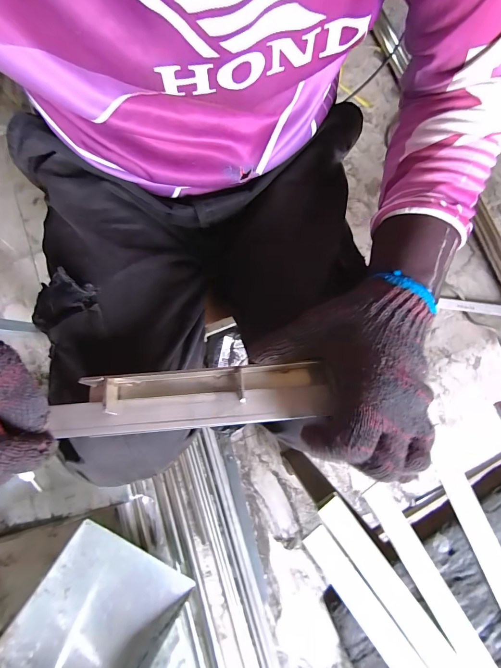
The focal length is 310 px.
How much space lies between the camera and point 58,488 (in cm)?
65.5

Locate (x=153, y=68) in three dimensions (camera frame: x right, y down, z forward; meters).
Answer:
(-0.064, -0.174, 0.201)

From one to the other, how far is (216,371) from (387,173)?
24.8 centimetres

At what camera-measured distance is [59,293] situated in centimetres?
28.1

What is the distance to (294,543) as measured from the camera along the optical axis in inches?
26.00

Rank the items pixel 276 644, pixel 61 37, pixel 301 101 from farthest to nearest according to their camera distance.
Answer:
pixel 276 644, pixel 301 101, pixel 61 37

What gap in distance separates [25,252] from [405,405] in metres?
0.887

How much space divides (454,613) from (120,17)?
1.775ft

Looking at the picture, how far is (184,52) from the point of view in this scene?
194 millimetres

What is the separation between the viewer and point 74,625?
0.582 m

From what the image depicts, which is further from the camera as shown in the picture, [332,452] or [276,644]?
[276,644]

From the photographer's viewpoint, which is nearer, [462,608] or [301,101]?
[301,101]

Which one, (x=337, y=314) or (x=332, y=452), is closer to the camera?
(x=332, y=452)

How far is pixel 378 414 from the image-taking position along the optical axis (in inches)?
7.67

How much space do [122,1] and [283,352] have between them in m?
0.225

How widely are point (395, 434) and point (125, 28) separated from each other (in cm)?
29.8

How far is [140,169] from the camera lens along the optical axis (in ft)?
0.927

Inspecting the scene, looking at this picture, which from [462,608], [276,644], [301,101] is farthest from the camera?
[276,644]

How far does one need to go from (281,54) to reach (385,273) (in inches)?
6.69

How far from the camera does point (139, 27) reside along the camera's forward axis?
179 millimetres

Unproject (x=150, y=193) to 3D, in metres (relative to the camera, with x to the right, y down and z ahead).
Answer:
(-0.101, -0.142, 0.310)

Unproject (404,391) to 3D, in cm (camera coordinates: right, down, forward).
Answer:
(10.1, 3.8, 20.2)

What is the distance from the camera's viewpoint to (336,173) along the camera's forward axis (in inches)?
14.74
